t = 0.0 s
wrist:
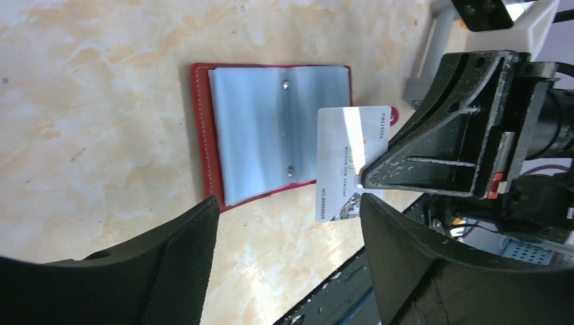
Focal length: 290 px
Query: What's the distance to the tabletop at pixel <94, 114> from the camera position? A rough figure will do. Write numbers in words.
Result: one hundred sixty-two millimetres
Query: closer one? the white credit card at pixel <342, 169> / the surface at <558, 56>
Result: the white credit card at pixel <342, 169>
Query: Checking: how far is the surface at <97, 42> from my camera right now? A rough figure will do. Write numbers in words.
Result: one hundred fifty-eight millimetres
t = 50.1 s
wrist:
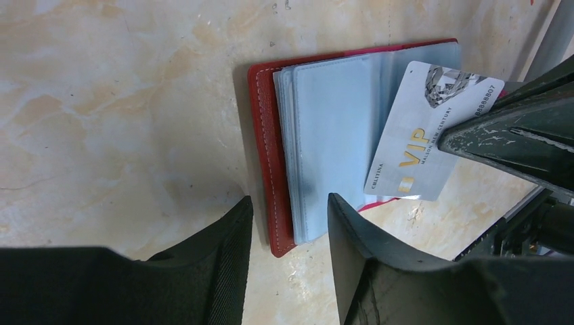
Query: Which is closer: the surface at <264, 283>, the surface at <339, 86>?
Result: the surface at <339, 86>
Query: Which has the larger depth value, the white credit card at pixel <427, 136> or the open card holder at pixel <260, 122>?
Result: the white credit card
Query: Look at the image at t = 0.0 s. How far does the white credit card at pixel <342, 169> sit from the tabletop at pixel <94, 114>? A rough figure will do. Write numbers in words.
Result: one hundred fifty-seven millimetres
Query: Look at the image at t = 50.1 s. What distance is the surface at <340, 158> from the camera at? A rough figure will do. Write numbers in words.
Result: one hundred sixty-six millimetres
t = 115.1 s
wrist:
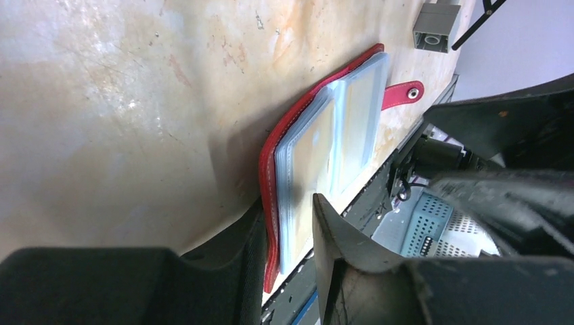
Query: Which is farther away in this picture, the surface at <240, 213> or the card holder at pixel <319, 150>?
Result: the card holder at pixel <319, 150>
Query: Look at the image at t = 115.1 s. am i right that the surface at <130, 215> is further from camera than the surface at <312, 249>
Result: no
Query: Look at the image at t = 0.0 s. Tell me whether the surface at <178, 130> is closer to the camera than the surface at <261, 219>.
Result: yes
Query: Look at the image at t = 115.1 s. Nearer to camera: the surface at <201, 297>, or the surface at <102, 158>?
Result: the surface at <201, 297>
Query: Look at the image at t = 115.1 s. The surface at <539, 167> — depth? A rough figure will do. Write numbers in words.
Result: one hundred eighty-eight millimetres
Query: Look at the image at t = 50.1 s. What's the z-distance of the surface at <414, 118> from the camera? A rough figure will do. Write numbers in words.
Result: one hundred seventy-six millimetres
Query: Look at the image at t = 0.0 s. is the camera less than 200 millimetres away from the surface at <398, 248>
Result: yes
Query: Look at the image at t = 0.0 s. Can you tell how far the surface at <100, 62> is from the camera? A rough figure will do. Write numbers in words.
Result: one hundred sixty millimetres
